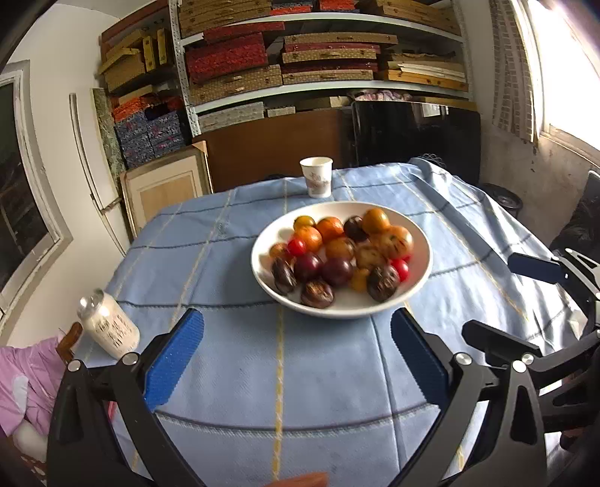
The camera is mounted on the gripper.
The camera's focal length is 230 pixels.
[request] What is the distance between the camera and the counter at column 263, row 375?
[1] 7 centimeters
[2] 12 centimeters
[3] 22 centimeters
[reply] 3
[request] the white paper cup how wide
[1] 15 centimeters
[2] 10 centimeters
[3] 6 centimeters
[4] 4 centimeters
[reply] 3
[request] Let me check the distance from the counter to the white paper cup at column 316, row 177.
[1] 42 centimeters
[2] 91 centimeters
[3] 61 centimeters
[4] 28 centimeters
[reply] 1
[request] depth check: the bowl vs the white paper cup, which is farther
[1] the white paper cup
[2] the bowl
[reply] 1
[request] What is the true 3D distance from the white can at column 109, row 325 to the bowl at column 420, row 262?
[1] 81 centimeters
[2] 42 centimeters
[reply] 2
